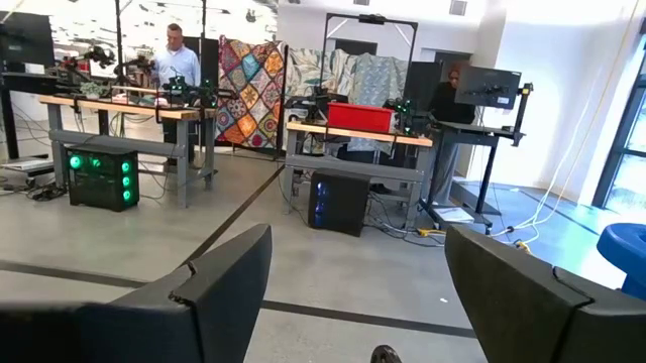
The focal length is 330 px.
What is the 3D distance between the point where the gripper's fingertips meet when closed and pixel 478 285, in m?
0.040

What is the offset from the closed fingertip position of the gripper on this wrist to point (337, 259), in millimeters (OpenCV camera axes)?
(71, 506, 2179)

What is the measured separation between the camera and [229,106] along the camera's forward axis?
16.334 ft

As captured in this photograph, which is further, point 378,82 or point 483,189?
point 378,82

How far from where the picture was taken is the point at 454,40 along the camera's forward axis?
527.6cm

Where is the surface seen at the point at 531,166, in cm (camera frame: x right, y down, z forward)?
(305.0, -26.6, 480.6)

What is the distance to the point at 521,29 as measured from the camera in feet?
14.579

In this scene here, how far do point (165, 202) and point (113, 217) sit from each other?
475 millimetres

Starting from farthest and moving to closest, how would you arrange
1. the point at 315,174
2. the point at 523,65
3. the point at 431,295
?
the point at 523,65 → the point at 315,174 → the point at 431,295

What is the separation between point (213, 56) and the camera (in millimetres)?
4701

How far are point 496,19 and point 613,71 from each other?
1.638 meters

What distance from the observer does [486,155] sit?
4959 mm

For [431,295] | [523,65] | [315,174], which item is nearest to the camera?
[431,295]

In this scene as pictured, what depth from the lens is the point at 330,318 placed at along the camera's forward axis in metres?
1.674

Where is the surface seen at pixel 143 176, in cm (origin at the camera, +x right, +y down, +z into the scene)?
(-184.6, -7.9, 328.4)

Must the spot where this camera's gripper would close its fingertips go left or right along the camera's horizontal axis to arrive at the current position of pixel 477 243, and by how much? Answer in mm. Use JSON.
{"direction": "right", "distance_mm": 31}

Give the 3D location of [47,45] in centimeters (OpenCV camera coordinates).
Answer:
(-231.3, -115.7, 268.4)

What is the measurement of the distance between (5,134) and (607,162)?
6.799 meters

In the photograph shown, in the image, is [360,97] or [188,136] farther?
[360,97]

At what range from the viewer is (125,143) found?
8.455 ft

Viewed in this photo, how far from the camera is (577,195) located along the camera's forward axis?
14.722 ft

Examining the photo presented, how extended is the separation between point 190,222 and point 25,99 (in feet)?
7.549

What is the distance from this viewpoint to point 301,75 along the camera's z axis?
474.7 cm

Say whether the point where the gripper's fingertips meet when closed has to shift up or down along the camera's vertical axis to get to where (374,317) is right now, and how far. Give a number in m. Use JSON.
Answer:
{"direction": "down", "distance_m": 0.684}

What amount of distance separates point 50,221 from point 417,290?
251.3 centimetres

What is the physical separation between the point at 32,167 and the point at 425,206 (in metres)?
3.492
